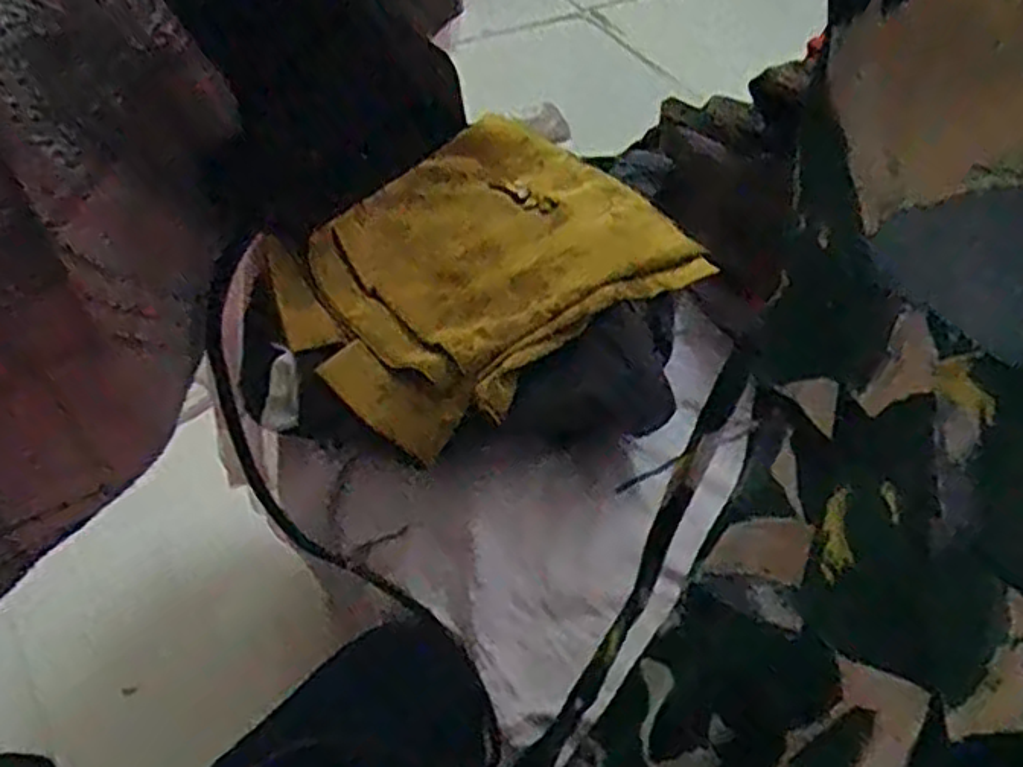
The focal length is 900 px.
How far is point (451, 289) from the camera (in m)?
0.672
